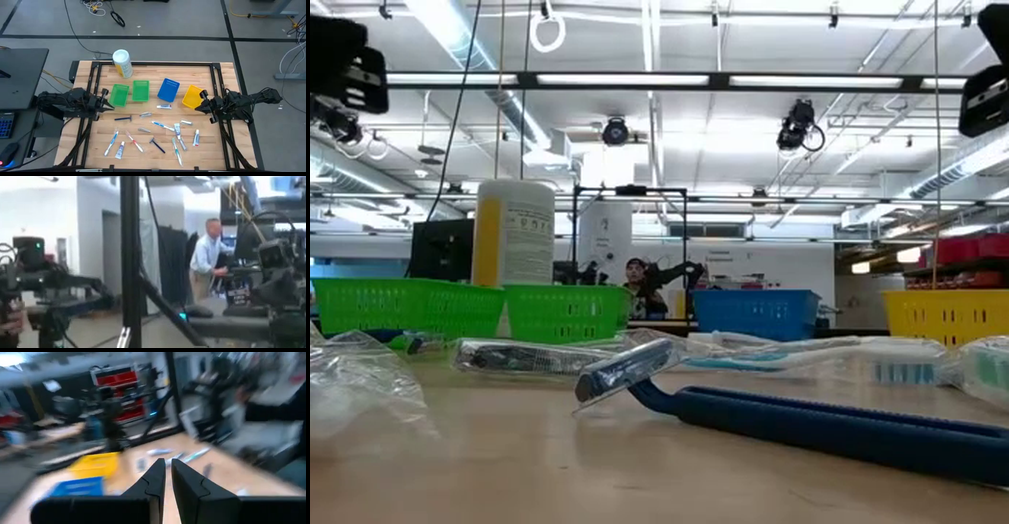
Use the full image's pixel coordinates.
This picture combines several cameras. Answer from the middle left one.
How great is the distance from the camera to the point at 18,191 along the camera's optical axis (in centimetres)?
515.4

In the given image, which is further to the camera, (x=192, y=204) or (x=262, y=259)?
(x=192, y=204)

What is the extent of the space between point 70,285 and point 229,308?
54.2 cm

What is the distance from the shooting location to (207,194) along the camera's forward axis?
4.729 m

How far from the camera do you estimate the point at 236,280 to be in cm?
63.1

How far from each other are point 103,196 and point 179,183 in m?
1.228

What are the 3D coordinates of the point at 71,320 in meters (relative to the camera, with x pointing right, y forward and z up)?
(-0.215, 0.911, -0.157)

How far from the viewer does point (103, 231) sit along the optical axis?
5402mm

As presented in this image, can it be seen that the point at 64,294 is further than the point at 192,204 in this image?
No

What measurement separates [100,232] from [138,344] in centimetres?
468.4

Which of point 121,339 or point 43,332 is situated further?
point 43,332

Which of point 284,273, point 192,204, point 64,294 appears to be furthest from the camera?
point 192,204

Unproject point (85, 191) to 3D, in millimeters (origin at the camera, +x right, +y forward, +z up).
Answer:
(-975, 5276, 1036)

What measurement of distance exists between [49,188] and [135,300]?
4.744 metres

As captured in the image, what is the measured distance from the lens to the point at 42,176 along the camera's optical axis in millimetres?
5127

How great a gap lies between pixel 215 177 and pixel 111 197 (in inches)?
64.94

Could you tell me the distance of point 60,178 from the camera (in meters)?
5.179

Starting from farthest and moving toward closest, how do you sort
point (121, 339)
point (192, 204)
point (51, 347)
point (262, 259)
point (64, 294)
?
point (192, 204), point (64, 294), point (51, 347), point (121, 339), point (262, 259)

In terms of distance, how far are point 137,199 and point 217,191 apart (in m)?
4.124

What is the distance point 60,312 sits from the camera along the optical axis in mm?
885

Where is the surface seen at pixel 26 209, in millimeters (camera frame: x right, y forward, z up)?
(-1805, 5158, 749)

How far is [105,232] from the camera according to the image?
17.707ft

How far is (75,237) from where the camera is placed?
5.162 m
